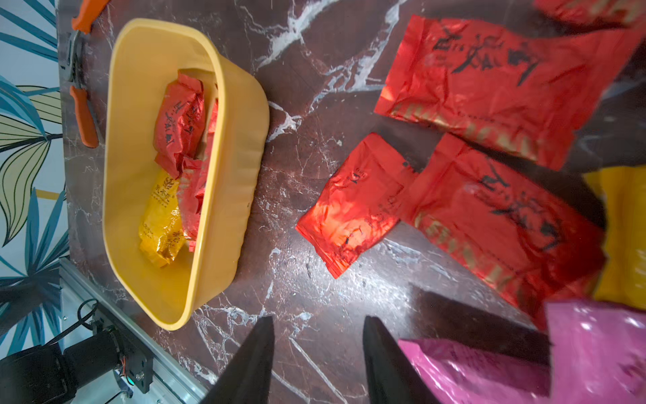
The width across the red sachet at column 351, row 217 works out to 5.3 centimetres.
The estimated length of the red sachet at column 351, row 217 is 9.7 centimetres.
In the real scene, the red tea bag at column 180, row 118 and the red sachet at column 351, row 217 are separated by 19.3 centimetres, point to point.
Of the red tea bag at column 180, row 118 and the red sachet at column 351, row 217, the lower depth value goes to the red sachet.
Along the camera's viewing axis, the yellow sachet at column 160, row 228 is 24.6 centimetres out.
